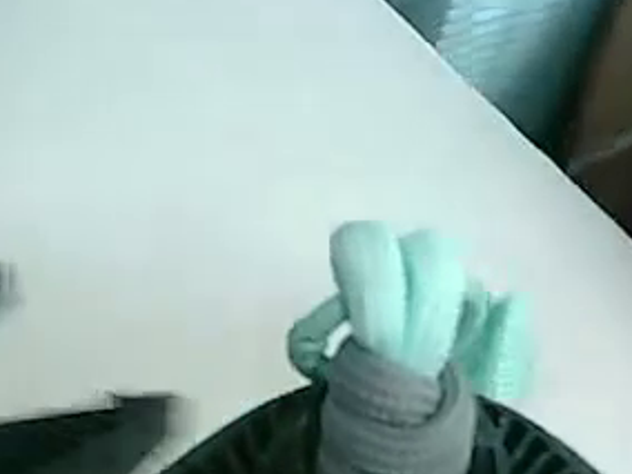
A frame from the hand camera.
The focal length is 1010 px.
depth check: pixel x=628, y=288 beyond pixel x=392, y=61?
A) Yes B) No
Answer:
B
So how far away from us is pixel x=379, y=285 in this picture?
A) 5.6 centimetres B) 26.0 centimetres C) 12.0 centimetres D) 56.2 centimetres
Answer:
C
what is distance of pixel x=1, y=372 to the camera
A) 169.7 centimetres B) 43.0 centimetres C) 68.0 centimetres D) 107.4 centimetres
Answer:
B
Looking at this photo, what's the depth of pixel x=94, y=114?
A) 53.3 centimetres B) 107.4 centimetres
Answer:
A
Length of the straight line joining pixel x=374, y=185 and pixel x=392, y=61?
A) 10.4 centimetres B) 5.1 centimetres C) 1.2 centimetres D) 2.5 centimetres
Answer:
A
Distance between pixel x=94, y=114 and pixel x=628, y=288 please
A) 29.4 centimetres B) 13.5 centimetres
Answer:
A
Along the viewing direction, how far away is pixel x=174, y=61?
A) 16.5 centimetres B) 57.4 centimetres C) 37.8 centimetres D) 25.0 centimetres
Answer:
B
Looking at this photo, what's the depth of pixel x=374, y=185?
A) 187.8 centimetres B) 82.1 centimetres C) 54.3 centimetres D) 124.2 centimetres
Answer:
C
